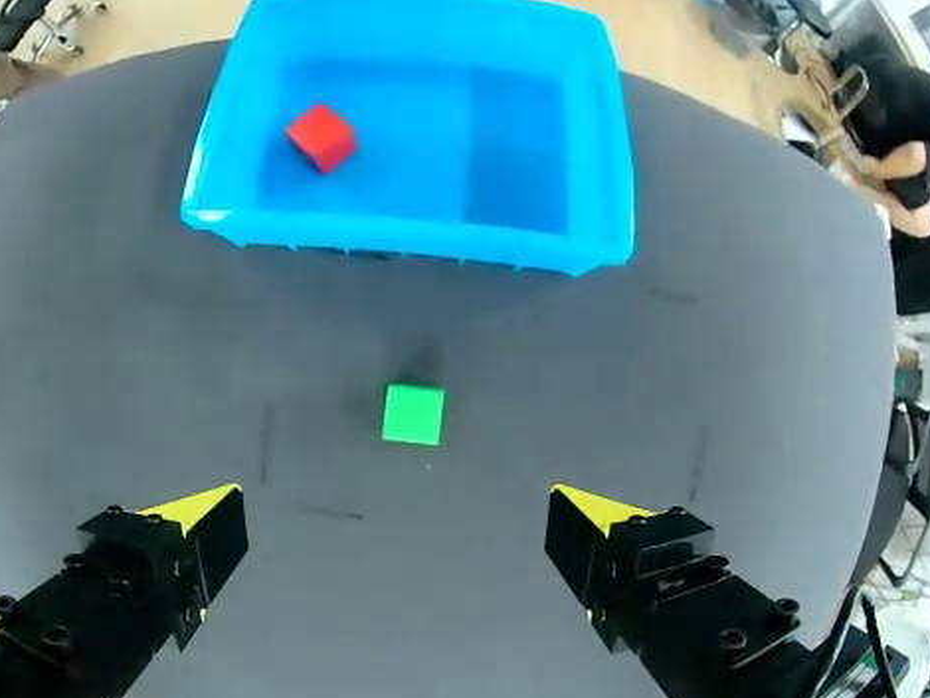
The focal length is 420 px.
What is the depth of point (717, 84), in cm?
97.2
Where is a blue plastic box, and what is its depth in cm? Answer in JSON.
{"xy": [479, 99], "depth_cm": 24.8}
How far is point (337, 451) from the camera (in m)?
0.248
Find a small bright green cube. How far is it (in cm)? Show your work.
Location: (414, 406)
Edge pixels: (384, 411), (441, 417)
Size in the image = √((441 - 384)² + (417 - 411)²) = 57 px
Physical size ≈ 3.0 cm
Depth = focal length × physical size / size in the image = 420 × 3.0 / 57 = 22.1 cm
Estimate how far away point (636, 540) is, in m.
0.067
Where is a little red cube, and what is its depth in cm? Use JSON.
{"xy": [321, 133], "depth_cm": 22.0}
